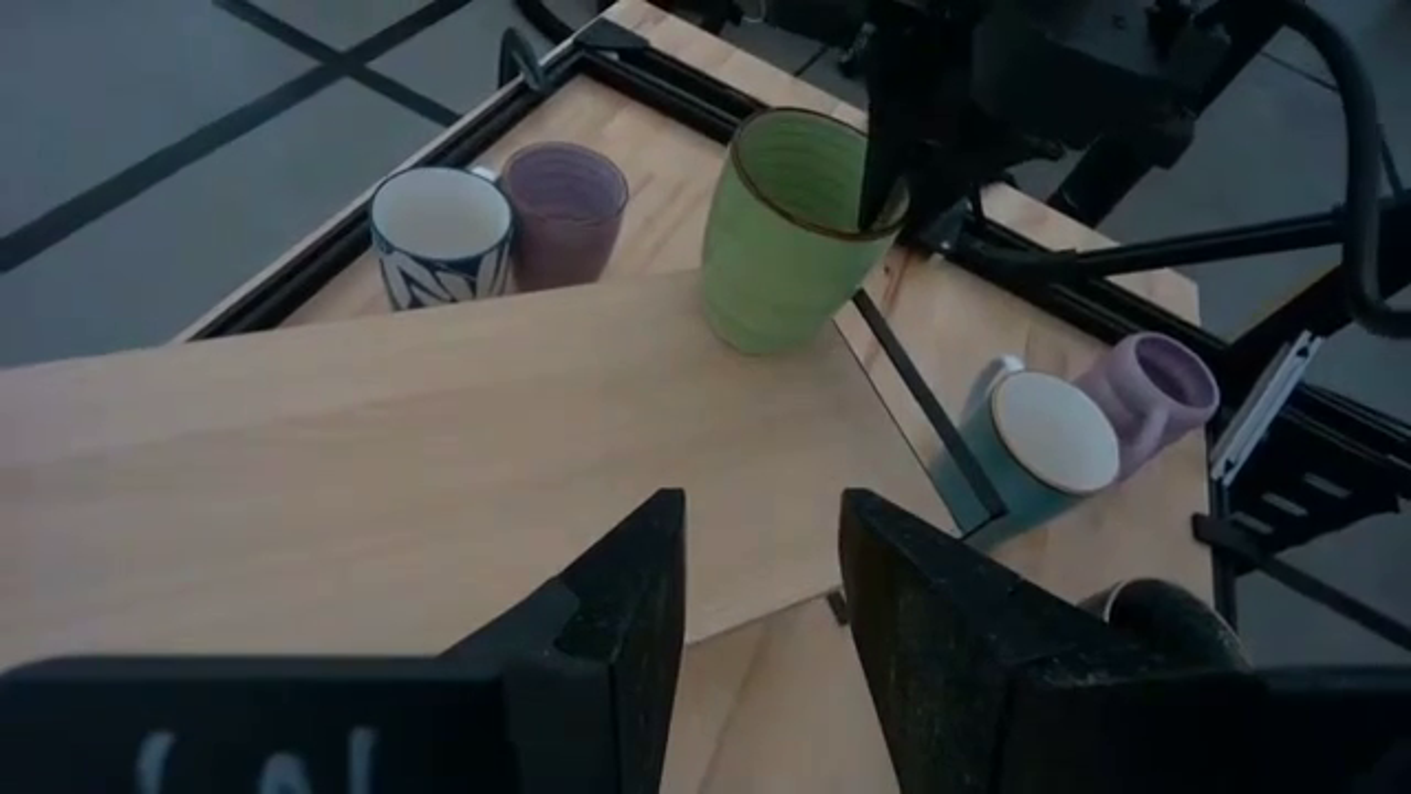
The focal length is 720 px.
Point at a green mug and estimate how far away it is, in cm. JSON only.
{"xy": [790, 254], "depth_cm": 31.4}
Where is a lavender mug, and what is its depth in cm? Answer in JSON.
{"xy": [1149, 382], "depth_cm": 53.4}
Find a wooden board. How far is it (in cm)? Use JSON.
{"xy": [311, 488], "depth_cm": 28.6}
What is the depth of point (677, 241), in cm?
64.1
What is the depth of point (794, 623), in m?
0.471
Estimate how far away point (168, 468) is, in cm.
27.6
